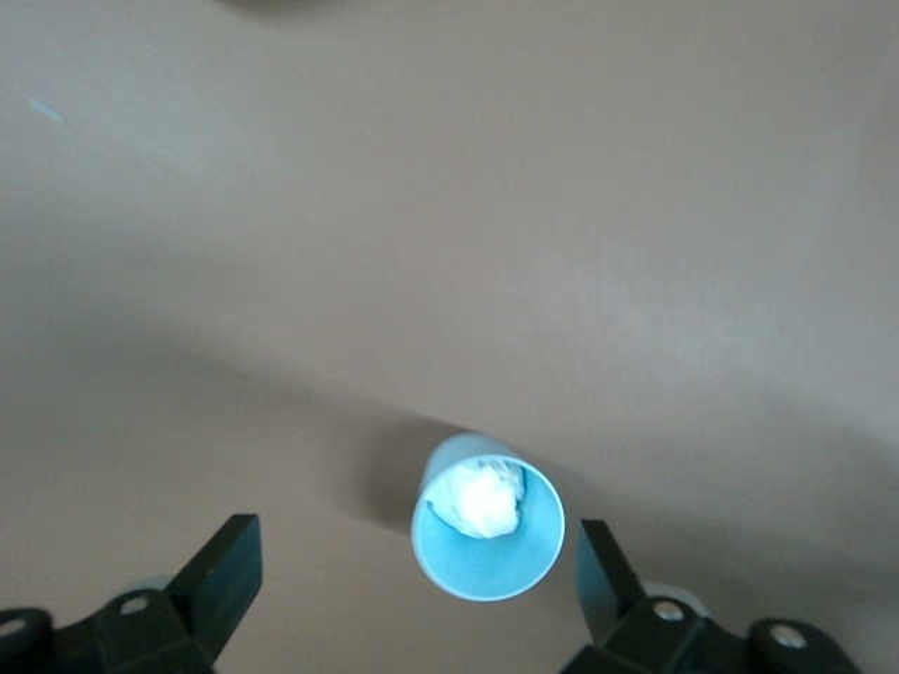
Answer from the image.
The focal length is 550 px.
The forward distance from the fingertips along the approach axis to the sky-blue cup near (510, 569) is 123 mm.
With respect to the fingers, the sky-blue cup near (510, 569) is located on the right.
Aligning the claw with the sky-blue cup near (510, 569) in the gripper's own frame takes 41 mm to the right and 71 mm down.
